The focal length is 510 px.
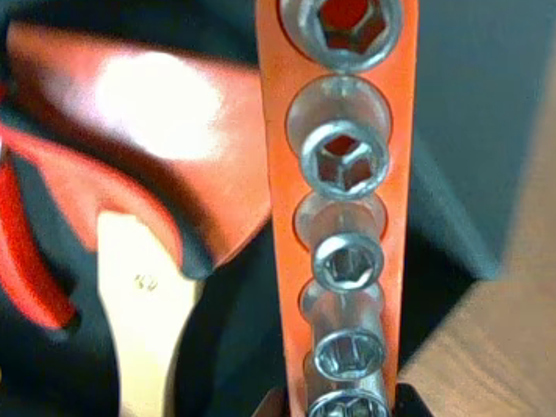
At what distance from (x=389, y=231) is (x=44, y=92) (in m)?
0.143

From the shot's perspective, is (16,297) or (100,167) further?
(16,297)

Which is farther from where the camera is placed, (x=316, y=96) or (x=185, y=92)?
(x=185, y=92)

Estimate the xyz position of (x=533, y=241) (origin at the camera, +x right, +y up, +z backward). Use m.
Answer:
(0.180, -0.023, -0.336)

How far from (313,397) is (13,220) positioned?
5.80 inches

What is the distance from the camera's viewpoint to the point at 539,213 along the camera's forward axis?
1.077 feet

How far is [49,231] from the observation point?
19.4 cm

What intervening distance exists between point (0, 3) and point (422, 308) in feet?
0.577

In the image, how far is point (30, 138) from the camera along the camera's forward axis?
16.9 cm

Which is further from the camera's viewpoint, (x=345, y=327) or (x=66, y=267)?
(x=66, y=267)

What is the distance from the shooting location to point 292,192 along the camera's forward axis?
0.216 feet

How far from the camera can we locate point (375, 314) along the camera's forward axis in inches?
2.68

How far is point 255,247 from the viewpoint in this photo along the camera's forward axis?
235 millimetres

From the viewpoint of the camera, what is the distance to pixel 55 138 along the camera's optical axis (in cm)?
17.1

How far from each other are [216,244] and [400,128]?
0.129m

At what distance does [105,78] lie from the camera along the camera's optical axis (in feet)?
0.558

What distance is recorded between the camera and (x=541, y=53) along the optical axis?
284 millimetres

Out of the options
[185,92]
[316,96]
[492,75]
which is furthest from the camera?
[492,75]

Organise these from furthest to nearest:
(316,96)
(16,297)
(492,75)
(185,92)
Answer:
(492,75), (16,297), (185,92), (316,96)

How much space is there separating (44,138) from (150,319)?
7.1cm

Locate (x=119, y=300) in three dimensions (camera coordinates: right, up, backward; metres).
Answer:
(-0.056, -0.033, -0.190)

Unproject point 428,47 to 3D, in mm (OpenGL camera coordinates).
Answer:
(75, 79, -246)

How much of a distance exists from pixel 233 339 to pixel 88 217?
9.9 cm
